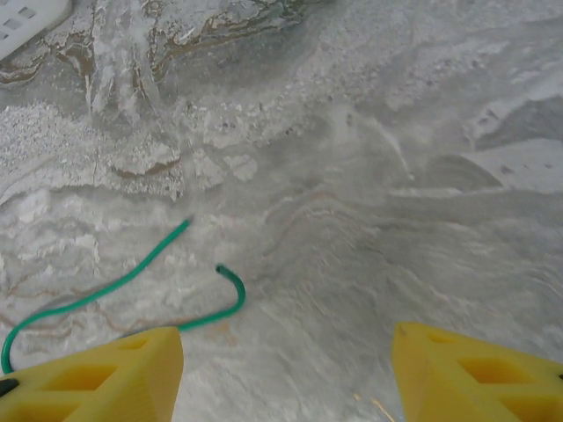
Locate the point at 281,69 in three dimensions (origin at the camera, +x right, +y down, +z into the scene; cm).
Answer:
(0.0, -6.4, 15.3)

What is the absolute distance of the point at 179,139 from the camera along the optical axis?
164mm

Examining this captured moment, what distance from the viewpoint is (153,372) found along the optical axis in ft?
0.25

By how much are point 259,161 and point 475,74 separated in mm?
92

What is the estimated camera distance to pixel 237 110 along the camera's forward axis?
0.16 meters

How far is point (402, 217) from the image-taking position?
0.13 m

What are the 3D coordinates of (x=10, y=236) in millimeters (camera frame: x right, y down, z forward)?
(-152, 14, 189)

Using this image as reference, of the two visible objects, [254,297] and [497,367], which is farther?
[254,297]

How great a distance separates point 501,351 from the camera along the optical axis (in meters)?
0.07

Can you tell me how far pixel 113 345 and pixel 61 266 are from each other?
124mm

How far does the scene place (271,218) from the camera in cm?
14.7

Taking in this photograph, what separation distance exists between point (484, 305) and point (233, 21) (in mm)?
162

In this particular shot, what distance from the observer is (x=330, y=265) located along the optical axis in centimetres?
13.8

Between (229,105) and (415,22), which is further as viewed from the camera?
(229,105)

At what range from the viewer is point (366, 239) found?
13.5cm

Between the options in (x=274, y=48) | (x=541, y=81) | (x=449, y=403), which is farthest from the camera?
(x=274, y=48)

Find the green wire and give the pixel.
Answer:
(123, 281)

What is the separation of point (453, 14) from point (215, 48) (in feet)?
0.34
